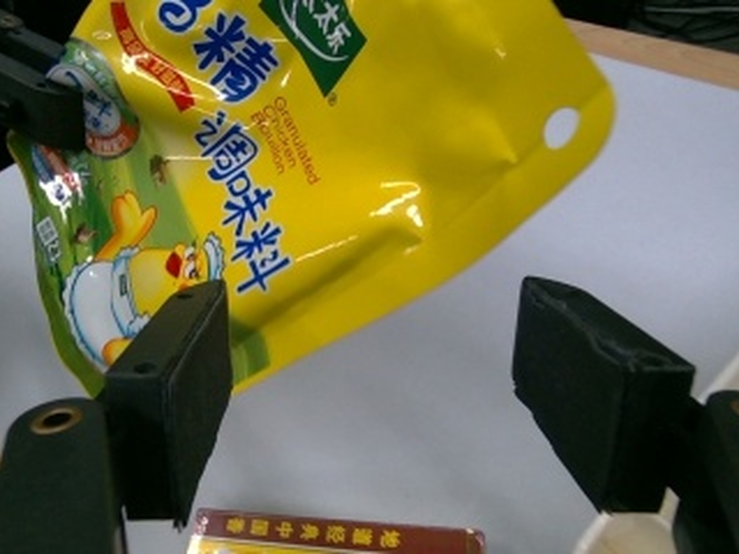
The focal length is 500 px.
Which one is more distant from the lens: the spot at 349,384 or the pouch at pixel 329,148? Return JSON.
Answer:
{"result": "spot at 349,384"}
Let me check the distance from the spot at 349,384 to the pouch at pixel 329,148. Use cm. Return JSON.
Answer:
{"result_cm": 15.4}
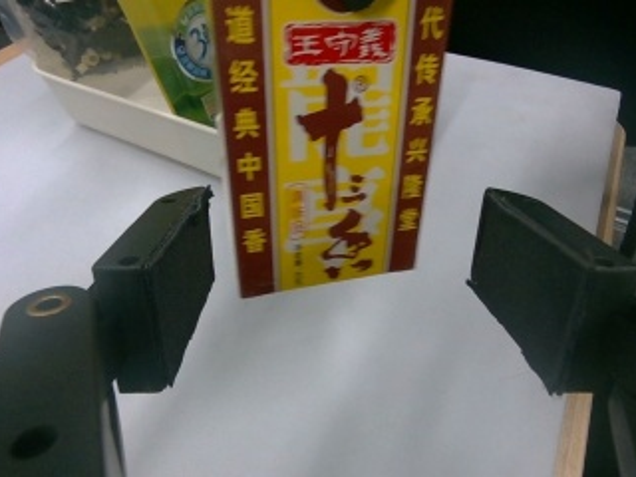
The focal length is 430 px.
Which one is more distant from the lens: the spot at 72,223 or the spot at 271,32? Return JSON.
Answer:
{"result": "spot at 72,223"}
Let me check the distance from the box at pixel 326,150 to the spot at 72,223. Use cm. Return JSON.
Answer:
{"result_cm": 21.9}
